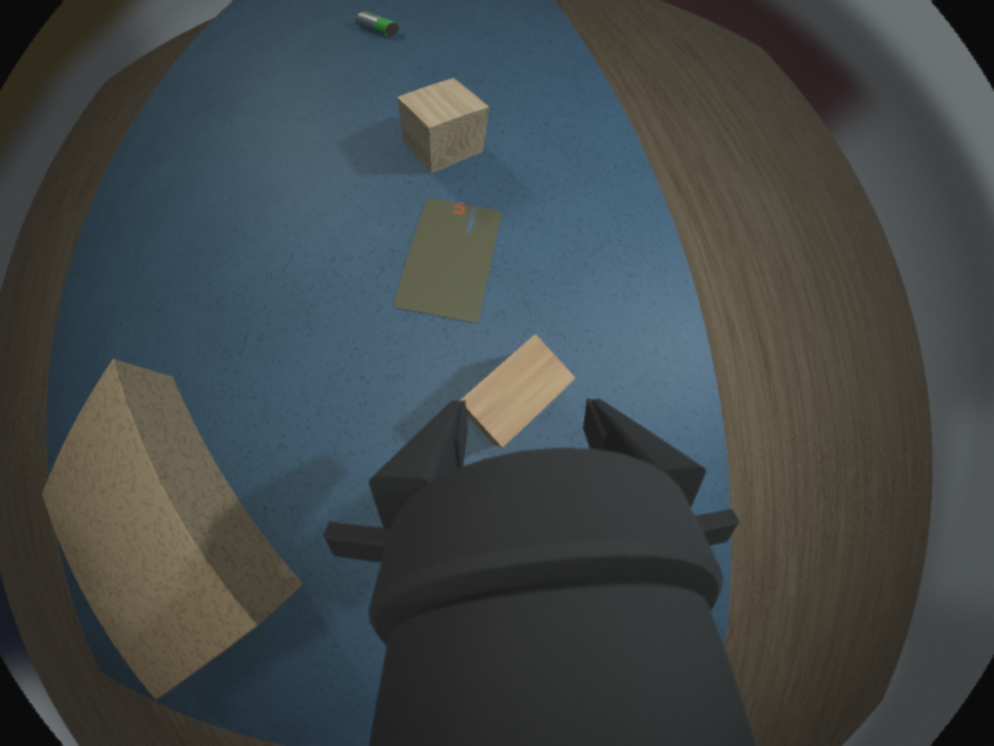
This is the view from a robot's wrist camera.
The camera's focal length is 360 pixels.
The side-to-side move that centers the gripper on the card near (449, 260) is 4 centimetres left.
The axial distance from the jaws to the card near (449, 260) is 11 centimetres.
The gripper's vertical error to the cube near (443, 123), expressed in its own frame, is 14 centimetres up.
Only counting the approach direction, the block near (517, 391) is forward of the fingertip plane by 3 centimetres.
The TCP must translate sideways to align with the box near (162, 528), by 18 centimetres left.
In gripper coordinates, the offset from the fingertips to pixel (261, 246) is 18 centimetres left, 7 centimetres up and 11 centimetres forward.
